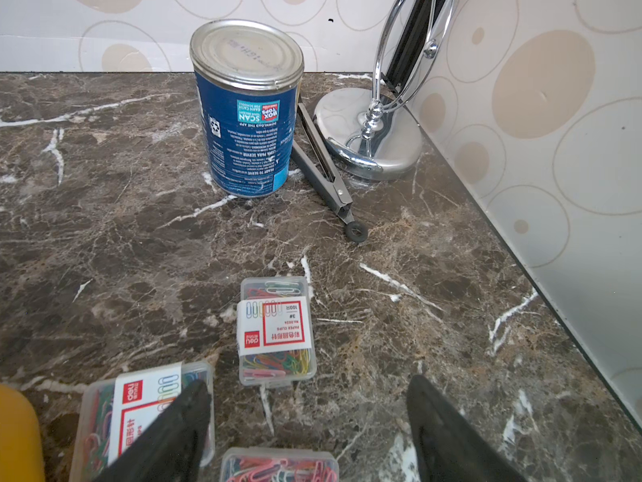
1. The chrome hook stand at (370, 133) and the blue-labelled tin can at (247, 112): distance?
around 18.3 centimetres
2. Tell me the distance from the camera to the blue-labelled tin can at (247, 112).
around 19.5 centimetres
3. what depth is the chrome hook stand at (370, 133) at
around 33.2 centimetres
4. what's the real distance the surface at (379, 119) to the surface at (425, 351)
around 25.2 centimetres
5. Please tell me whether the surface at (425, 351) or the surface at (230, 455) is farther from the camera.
the surface at (425, 351)
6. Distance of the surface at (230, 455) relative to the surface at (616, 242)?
around 40.3 centimetres
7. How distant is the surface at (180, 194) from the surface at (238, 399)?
around 17.7 centimetres
